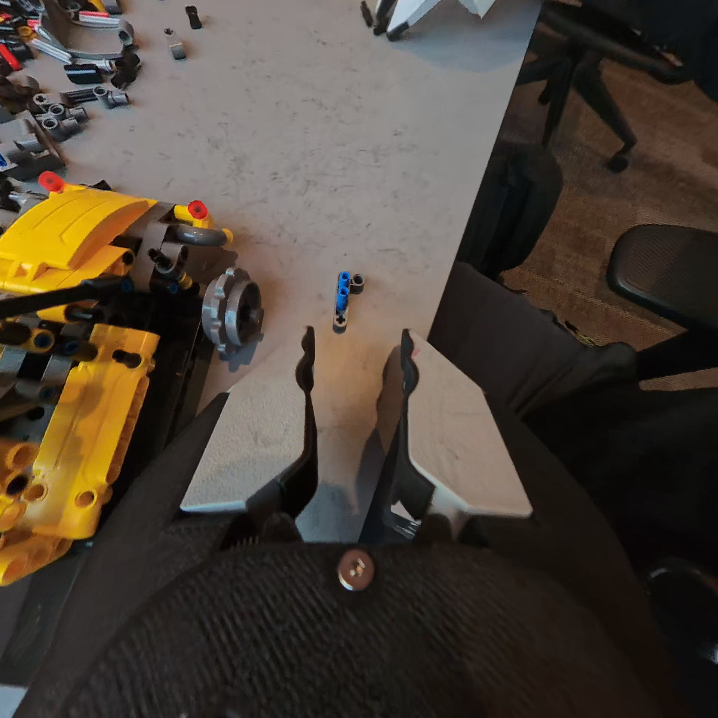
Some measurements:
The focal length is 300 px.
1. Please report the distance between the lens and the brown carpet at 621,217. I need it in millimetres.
1064 mm.
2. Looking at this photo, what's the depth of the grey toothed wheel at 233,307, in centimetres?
12.4 cm.
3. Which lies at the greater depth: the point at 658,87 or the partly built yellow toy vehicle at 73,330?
The point at 658,87.
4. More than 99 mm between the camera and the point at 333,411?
Yep.
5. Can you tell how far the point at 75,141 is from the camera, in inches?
6.7 in.
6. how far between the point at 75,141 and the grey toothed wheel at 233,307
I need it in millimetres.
157 mm.
